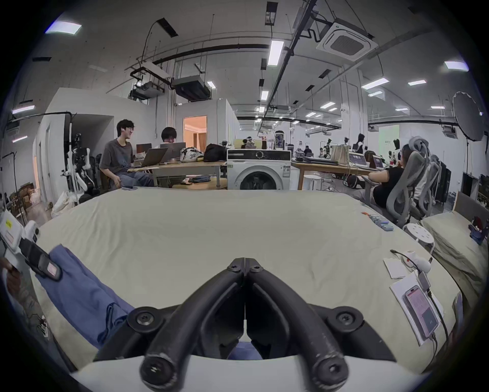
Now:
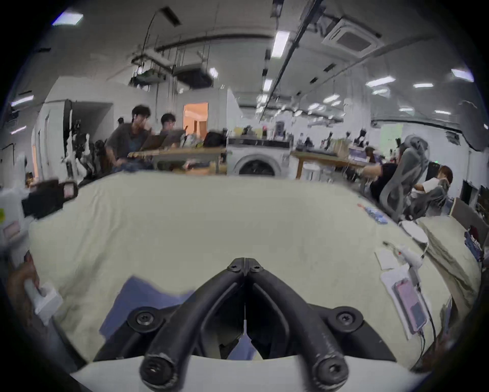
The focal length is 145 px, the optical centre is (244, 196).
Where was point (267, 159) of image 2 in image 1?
[268, 170]
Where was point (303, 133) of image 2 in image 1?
[302, 142]
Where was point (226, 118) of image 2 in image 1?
[225, 131]
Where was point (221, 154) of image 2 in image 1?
[222, 167]
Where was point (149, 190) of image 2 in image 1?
[150, 206]
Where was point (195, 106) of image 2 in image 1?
[194, 119]
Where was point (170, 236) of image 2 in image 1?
[171, 255]
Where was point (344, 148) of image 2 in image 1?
[344, 155]
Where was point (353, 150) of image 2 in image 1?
[353, 156]
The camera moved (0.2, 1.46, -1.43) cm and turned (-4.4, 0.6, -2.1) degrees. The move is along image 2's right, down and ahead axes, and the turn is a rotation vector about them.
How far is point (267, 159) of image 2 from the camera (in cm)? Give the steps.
Same point in image 1: (268, 170)
Lens distortion: small
Without the rotation = (268, 170) rotated by (4.4, -0.6, 2.1) degrees = (268, 159)
Parallax in x = 268 - 267 = 1 px, too small to triangulate
Estimated depth: about 129.3 cm
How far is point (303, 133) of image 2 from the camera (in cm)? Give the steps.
Same point in image 1: (302, 142)
Lens distortion: too large to triangulate
Estimated depth: about 712.8 cm
